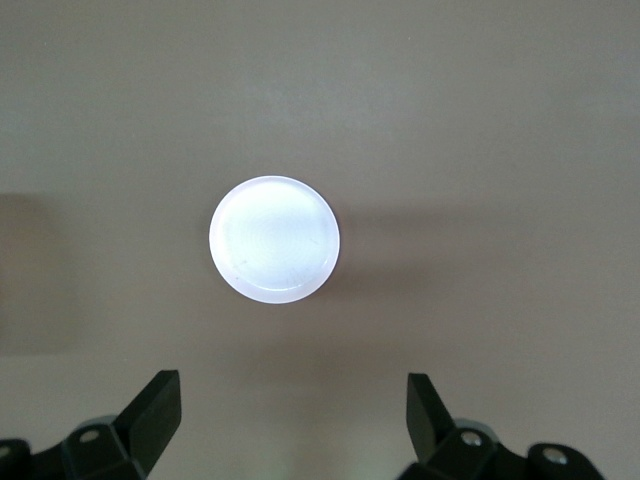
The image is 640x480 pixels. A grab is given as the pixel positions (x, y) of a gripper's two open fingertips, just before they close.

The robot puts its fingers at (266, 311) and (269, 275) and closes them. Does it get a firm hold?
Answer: Yes

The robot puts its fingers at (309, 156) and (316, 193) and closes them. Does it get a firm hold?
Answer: No

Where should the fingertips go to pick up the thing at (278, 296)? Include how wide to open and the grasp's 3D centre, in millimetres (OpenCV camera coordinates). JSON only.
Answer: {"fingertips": [[265, 308], [270, 278]], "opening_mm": 47, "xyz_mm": [-81, 77, 578]}

